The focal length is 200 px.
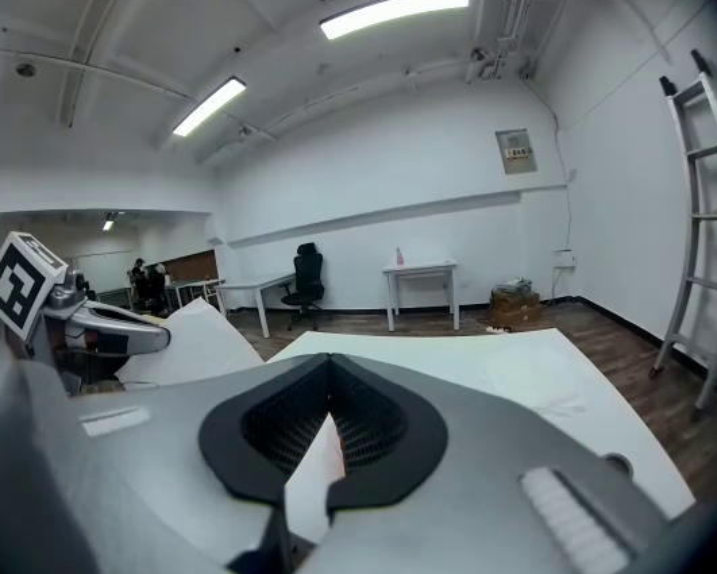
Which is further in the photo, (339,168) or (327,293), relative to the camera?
(327,293)

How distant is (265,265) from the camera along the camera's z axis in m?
2.996

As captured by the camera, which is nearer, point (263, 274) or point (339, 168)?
point (339, 168)

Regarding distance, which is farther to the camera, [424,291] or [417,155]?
[424,291]

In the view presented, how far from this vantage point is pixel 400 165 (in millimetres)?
1983

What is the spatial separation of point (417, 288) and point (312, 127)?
7.993ft

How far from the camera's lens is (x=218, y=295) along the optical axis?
94.76 inches

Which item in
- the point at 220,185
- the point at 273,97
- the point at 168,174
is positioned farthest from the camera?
the point at 220,185

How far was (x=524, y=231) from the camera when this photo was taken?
1822 millimetres

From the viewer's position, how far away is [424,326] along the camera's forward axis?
2.124 meters

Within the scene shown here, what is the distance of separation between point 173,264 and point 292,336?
416.6cm

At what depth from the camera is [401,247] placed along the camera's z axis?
230.5 cm

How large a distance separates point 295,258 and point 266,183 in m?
1.214

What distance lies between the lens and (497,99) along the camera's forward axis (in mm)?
1429

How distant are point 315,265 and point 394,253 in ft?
3.329

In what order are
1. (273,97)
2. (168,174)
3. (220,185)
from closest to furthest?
(273,97) < (168,174) < (220,185)

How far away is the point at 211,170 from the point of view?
2.611 meters

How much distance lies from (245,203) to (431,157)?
107.79 inches

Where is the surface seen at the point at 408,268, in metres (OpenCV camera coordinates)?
(0.473, -0.173, 1.907)

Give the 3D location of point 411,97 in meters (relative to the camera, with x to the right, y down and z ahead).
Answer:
(0.654, -2.077, 1.696)

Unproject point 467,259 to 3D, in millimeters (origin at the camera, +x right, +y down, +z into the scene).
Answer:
(1203, -270, 2113)

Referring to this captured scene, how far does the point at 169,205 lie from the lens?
2.097m

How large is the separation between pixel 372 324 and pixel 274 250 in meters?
1.785
